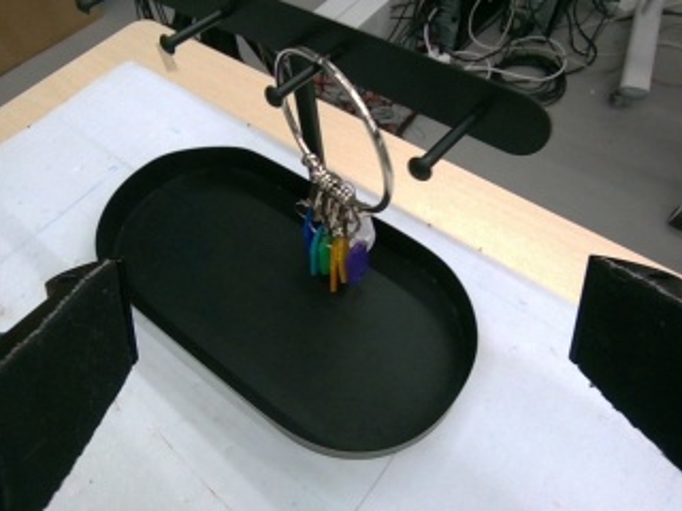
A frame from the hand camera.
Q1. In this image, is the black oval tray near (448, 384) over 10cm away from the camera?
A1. Yes.

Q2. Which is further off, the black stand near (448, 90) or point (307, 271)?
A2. That's point (307, 271).

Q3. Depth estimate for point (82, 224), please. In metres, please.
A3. 0.378m or so.

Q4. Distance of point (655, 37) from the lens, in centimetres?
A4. 142.8cm.

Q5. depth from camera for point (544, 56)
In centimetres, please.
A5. About 145.2cm from the camera.

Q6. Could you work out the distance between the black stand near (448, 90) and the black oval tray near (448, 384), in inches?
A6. 7.5in or so.

